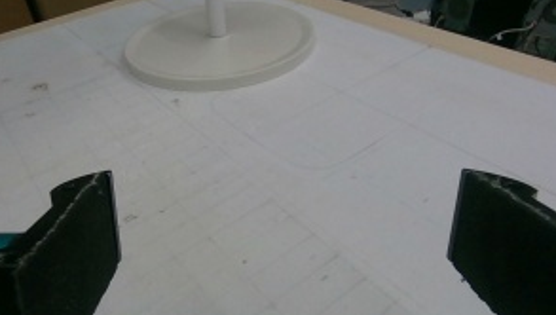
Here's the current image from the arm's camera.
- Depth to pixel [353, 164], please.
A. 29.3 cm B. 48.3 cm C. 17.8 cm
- A.
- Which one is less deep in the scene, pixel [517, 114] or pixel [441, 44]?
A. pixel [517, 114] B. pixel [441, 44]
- A.
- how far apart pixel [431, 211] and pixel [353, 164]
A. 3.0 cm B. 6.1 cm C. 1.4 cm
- B.
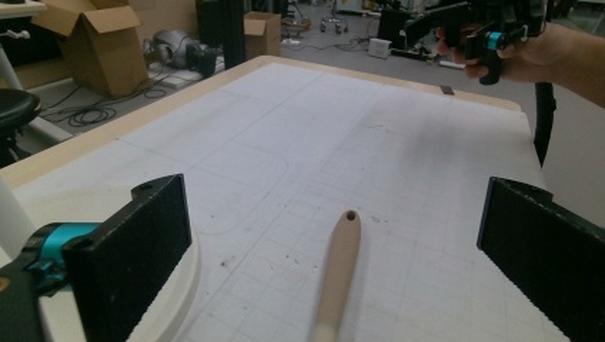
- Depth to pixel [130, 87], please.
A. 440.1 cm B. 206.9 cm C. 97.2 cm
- B.
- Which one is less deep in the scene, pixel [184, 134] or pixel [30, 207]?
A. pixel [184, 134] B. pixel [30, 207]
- B.
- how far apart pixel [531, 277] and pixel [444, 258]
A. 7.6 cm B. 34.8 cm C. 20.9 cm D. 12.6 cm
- C.
